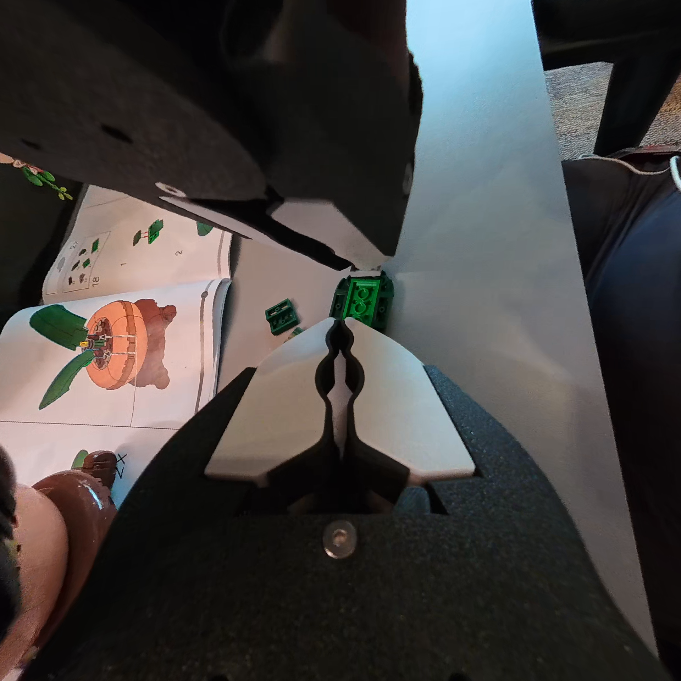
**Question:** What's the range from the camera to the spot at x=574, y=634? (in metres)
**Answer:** 0.040

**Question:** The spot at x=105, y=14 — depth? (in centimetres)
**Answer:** 2.4

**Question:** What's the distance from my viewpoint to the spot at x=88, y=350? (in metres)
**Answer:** 0.187

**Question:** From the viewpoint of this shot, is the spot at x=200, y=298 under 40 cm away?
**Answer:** Yes.

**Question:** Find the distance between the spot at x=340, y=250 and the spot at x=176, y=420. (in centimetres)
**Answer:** 13.8

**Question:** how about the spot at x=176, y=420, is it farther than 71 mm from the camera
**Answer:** Yes.

